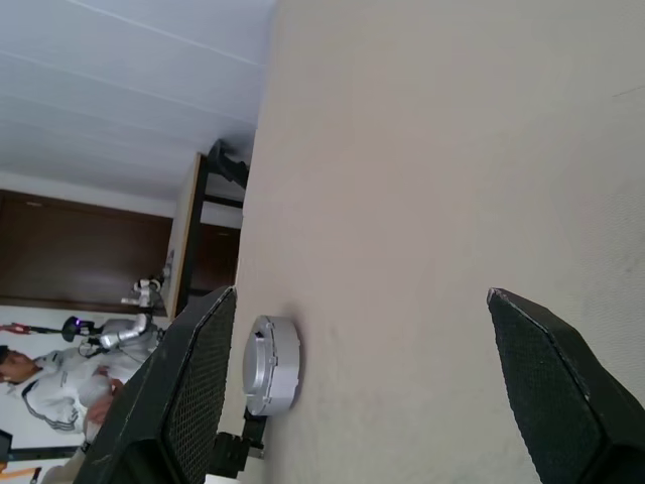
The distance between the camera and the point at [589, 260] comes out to 147 millimetres.
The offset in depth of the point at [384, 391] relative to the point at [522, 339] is 158 millimetres.
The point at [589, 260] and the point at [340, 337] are 194 millimetres apart.
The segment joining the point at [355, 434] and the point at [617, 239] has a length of 201 millimetres.
